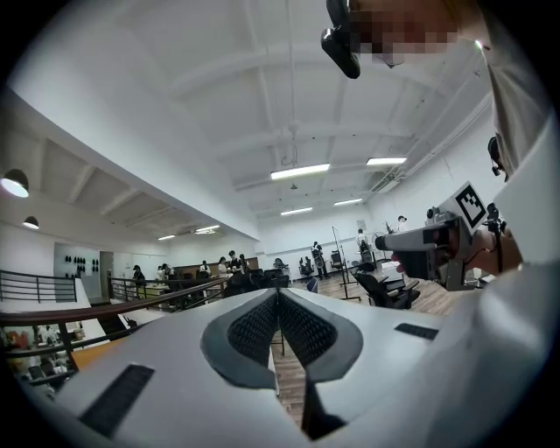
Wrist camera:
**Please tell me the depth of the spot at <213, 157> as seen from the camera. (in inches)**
That's 97.1in.

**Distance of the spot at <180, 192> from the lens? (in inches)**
Looks like 57.9in.

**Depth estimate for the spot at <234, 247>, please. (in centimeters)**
Roughly 539.9cm.

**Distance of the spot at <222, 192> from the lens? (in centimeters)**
277.6cm from the camera.

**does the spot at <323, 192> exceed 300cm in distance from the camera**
Yes

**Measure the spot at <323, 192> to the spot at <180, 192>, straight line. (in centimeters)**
Approximately 448.3cm.

